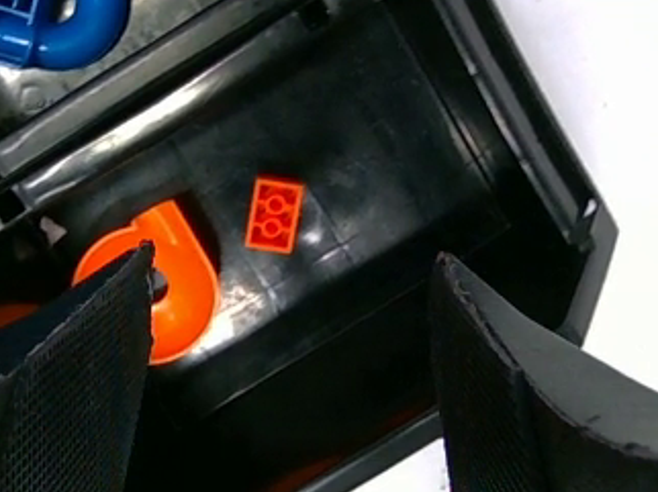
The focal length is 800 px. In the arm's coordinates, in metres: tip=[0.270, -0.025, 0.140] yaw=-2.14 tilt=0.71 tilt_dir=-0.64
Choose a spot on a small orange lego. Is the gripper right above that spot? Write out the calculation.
Small orange lego: pixel (278, 197)
Spot straight below the gripper: (283, 155)
Error right in the picture ≈ -0.001 m
Error up in the picture ≈ -0.011 m
Picture right, in the arm's axes = (cos(yaw), sin(yaw)) = (cos(-2.14), sin(-2.14)) = (-0.539, -0.842)
Picture up, in the arm's axes = (-sin(yaw), cos(yaw)) = (0.842, -0.539)
Move = error right × picture right + error up × picture up = -0.001 × (-0.539, -0.842) + (-0.011) × (0.842, -0.539) = (-0.009, 0.007) m
New position = tip + move = (0.270, -0.025) + (-0.009, 0.007) = (0.261, -0.018) m
Length of the move = √((-0.009)² + 0.007²) = 0.011 m
Lined up (within 0.02 m)? 0.011 < 0.02, so yes
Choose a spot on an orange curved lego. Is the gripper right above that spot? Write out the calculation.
Orange curved lego: pixel (184, 313)
Spot straight below the gripper: (283, 155)
Error right in the picture ≈ -0.033 m
Error up in the picture ≈ -0.049 m
Picture right, in the arm's axes = (cos(yaw), sin(yaw)) = (cos(-2.14), sin(-2.14)) = (-0.539, -0.842)
Picture up, in the arm's axes = (-sin(yaw), cos(yaw)) = (0.842, -0.539)
Move = error right × picture right + error up × picture up = -0.033 × (-0.539, -0.842) + (-0.049) × (0.842, -0.539) = (-0.023, 0.054) m
New position = tip + move = (0.270, -0.025) + (-0.023, 0.054) = (0.247, 0.029) m
Length of the move = √((-0.023)² + 0.054²) = 0.059 m
Lined up (within 0.02 m)? 0.059 ≥ 0.02, so no
